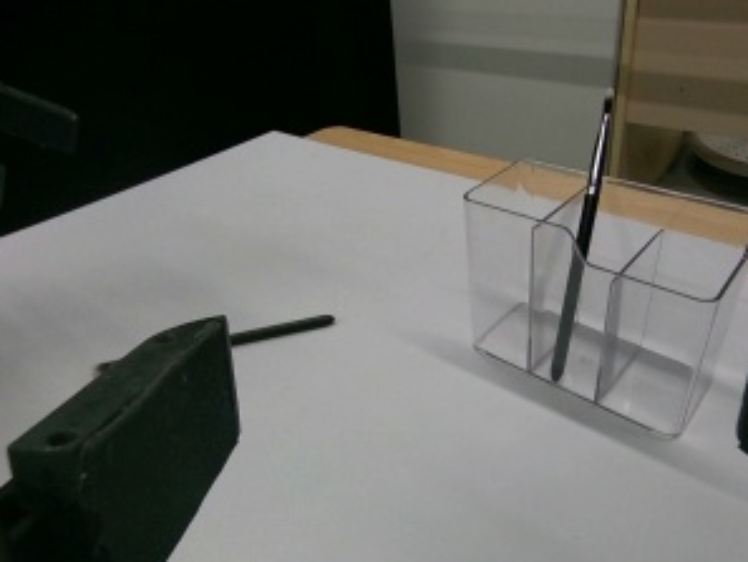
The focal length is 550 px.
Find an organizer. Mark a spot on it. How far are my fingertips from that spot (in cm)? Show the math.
Where the fingertips would meet: at (480, 334), depth ≈ 11.2 cm
Organizer: at (673, 240), depth ≈ 27.2 cm
Ahead = object depth - fingertip depth = 27.2 - 11.2 = 16.0 cm
Right of the fingertips ≈ 10.9 cm
Down from the fingertips ≈ -3.7 cm
Straight-line distance = sqrt(ahead^2 + right^2 + down^2) = sqrt(16.0^2 + 10.9^2 + (-3.7)^2) = 19.7 cm
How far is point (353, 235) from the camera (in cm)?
46.3
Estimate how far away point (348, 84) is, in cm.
156.9
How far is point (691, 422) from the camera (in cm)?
27.5
